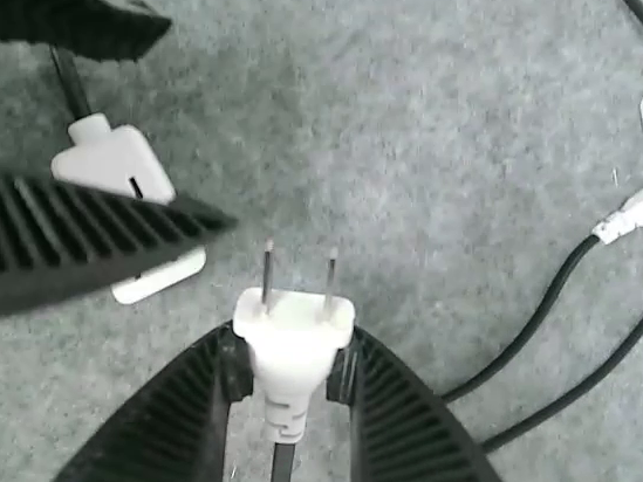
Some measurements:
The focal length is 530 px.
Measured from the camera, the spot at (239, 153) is 184 mm away.
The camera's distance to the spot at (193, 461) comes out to 82 mm.
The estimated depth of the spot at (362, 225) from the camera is 199 mm.
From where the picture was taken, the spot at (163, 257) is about 85 mm away.
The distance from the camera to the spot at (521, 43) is 204 mm.
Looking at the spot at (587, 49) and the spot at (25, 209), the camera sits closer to the spot at (25, 209).
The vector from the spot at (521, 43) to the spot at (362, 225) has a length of 92 mm.
